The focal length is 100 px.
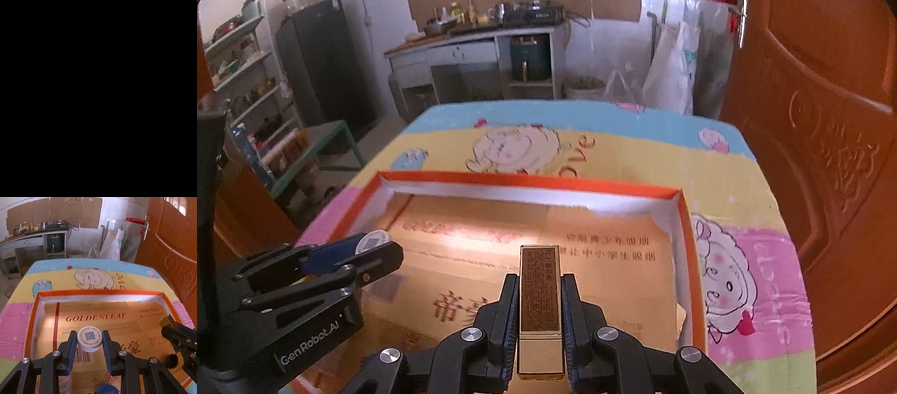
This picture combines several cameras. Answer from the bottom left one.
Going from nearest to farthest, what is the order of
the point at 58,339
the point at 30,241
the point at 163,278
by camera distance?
1. the point at 58,339
2. the point at 163,278
3. the point at 30,241

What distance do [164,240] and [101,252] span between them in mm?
1020

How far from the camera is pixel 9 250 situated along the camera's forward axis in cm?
104.7

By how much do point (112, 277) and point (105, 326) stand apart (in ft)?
0.566

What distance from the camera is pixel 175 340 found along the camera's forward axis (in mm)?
97

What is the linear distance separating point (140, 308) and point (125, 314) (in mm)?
47

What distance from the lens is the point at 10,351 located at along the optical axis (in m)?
0.105

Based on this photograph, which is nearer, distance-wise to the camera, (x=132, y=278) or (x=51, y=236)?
(x=132, y=278)

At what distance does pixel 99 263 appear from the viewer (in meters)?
0.370

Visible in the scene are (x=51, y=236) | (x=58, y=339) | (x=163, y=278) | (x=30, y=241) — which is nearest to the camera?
(x=58, y=339)

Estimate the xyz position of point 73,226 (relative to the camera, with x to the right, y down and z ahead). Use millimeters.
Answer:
(-399, -1213, 1477)

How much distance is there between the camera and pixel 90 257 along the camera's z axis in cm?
118.9

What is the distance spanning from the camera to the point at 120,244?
4.019 ft

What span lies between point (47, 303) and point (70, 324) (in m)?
0.069

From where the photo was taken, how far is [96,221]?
1.516 meters

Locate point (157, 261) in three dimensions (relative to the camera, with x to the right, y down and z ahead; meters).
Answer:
(0.453, -0.270, 0.677)

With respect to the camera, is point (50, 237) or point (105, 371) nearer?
point (105, 371)

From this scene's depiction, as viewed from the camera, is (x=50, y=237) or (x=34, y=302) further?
(x=50, y=237)

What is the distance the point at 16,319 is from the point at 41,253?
5.508ft

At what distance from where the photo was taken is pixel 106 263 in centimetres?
38.0

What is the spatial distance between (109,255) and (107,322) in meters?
1.269

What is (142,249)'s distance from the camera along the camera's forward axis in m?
0.837

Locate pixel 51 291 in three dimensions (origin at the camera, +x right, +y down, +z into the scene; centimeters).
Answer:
(-8.6, -0.8, 17.8)
